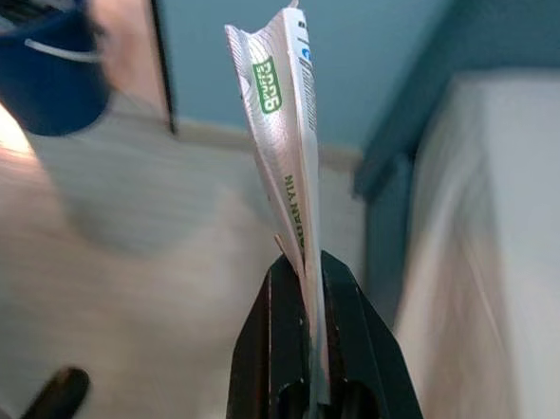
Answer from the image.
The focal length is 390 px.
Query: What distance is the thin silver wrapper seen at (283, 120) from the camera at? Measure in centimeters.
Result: 10.4cm.
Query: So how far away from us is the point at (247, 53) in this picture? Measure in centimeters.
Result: 11.6cm.
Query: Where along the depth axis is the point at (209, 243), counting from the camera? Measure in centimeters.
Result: 80.5cm.
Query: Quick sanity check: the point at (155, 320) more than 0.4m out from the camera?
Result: Yes.
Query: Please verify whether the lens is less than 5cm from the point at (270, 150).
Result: No.
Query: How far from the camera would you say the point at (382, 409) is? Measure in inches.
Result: 2.4in.
